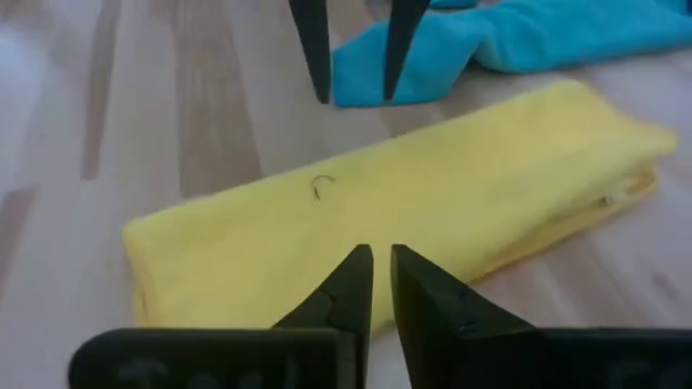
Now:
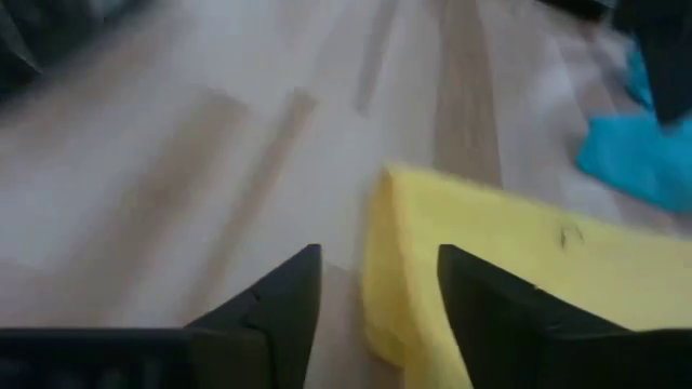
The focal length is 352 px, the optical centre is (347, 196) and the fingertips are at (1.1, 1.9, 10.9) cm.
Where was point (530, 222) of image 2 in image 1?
[284, 193]
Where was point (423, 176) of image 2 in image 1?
[157, 217]
